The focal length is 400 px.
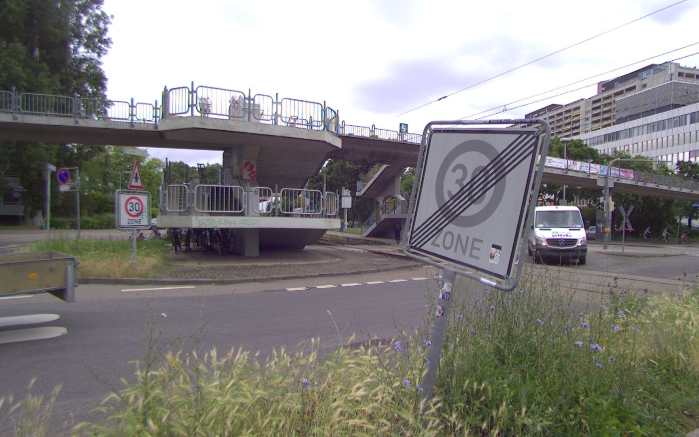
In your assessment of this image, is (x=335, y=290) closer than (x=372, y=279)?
Yes

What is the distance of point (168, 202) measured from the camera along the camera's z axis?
47.1 feet

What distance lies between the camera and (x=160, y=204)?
40.8ft

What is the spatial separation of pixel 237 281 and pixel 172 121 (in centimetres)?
559

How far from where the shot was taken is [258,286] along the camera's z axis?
885 centimetres

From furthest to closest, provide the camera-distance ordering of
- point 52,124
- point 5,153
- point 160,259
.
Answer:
point 5,153
point 52,124
point 160,259

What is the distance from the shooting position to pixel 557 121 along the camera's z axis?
6.89ft

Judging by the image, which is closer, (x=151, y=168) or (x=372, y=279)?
(x=372, y=279)

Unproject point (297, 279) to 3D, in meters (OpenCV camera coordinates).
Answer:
(-1.30, 1.46, 9.99)

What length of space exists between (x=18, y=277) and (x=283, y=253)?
1035 centimetres

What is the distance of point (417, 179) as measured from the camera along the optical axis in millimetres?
2714

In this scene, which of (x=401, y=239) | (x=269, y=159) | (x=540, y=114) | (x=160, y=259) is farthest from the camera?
(x=269, y=159)

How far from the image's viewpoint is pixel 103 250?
38.5 feet

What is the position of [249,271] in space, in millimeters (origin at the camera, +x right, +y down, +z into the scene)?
(-2667, 1361, 10767)

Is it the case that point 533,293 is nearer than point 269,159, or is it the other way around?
point 533,293

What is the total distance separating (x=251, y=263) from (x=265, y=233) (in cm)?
393

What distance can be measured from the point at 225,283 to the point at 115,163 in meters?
82.0

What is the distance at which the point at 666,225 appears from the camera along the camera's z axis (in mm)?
56159

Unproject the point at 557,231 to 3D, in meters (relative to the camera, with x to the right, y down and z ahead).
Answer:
(8.34, 0.50, 15.70)

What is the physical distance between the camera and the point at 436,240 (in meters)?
2.55

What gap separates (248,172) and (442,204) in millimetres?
13635

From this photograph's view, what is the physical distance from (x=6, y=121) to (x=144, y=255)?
493 inches

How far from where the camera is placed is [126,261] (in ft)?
32.7
